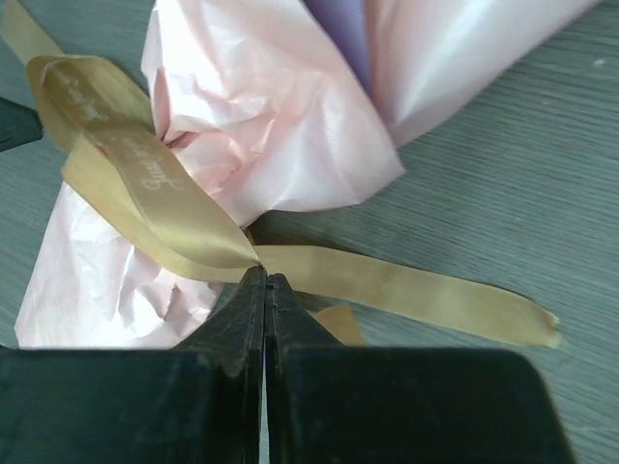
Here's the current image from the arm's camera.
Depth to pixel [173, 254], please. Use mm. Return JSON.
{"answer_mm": 173}
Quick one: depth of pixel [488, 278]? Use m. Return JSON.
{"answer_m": 0.211}
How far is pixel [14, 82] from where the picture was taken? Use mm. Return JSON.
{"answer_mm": 276}
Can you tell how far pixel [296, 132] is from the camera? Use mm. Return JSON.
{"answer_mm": 156}
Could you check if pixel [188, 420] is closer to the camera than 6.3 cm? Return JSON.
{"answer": true}
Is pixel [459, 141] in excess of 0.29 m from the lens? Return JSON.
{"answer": false}
